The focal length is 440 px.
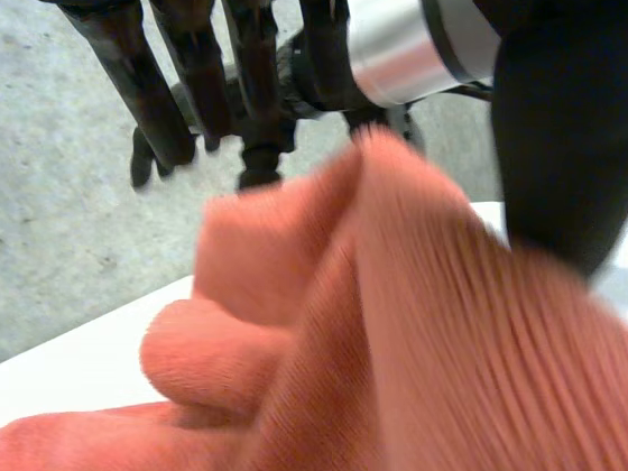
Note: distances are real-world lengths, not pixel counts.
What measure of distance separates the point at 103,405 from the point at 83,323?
0.322m

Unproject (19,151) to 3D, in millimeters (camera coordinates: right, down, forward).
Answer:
(-399, -114, 609)

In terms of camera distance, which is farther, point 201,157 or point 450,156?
point 450,156

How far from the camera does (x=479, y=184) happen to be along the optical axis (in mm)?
1401

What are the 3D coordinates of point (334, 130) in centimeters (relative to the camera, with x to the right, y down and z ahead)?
(4.7, -23.6, 98.6)

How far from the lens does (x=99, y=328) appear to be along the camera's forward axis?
615 mm

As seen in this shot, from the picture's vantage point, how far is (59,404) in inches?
16.28

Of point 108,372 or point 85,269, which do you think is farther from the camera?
point 85,269

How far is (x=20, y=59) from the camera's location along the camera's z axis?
0.609 metres

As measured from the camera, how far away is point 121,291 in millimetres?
698

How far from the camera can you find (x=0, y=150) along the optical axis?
1.955 feet

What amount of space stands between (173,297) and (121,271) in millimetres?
104

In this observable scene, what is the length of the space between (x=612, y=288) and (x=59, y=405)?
1.588 feet

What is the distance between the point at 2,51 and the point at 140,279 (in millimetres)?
365

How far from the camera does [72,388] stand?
0.440 metres

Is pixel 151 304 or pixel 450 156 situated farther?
pixel 450 156

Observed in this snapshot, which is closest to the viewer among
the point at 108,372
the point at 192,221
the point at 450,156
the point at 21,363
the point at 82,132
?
the point at 108,372

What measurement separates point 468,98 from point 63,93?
1.117 m

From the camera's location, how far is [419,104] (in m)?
1.186

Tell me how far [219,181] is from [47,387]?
1.441ft

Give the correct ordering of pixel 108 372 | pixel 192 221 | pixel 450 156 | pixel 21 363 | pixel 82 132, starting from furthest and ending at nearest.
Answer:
pixel 450 156 → pixel 192 221 → pixel 82 132 → pixel 21 363 → pixel 108 372

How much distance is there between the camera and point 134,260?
27.90 inches

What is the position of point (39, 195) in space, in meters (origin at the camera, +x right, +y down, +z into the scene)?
(-0.382, -0.056, 0.625)
